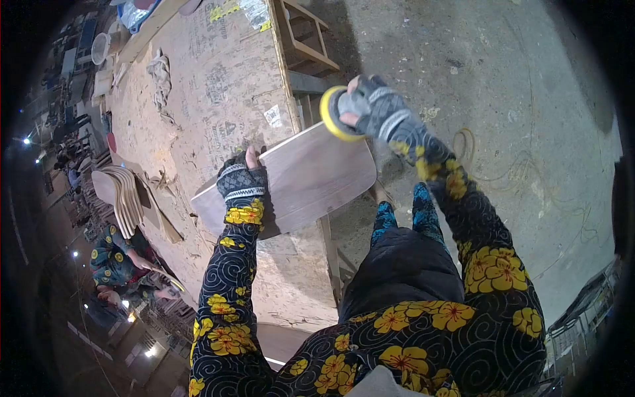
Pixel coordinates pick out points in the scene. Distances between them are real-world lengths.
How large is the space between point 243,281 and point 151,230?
874 millimetres

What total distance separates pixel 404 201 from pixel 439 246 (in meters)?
0.62

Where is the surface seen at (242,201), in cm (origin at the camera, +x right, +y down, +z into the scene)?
(-14.2, -1.2, 36.7)

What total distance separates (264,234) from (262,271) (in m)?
0.21

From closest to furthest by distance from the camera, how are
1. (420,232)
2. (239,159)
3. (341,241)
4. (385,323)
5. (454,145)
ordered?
(385,323) → (239,159) → (420,232) → (454,145) → (341,241)

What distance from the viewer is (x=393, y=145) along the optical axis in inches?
11.74

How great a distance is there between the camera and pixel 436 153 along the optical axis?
27.0cm

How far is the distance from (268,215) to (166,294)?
1.17 meters

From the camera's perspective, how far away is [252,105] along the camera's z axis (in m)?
0.35

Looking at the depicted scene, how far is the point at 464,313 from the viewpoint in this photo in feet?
0.54

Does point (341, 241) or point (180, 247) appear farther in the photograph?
point (341, 241)

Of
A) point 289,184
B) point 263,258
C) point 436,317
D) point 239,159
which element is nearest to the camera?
point 436,317

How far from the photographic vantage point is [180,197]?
1.856ft

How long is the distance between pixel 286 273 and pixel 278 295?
14.9 cm

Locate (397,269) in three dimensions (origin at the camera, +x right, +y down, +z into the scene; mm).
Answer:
(236, 180, 549)

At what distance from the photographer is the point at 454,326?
16.0cm

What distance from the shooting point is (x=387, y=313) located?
271 mm

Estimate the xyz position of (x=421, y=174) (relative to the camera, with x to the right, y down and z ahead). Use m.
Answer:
(0.172, -0.055, 0.301)

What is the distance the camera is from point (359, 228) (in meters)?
1.38

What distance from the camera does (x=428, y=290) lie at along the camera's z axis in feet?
1.35

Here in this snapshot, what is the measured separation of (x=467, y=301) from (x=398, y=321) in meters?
0.10

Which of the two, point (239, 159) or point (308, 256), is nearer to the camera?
point (239, 159)

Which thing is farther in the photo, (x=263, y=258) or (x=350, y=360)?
(x=263, y=258)
